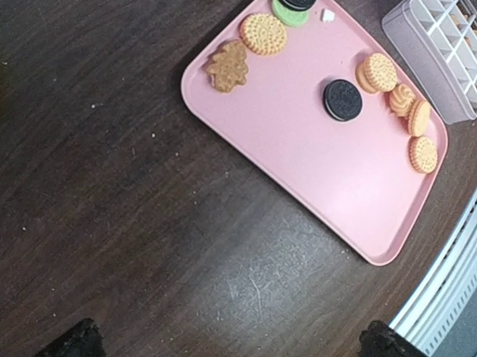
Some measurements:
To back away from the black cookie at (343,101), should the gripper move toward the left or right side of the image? Left
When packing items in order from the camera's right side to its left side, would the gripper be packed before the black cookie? No
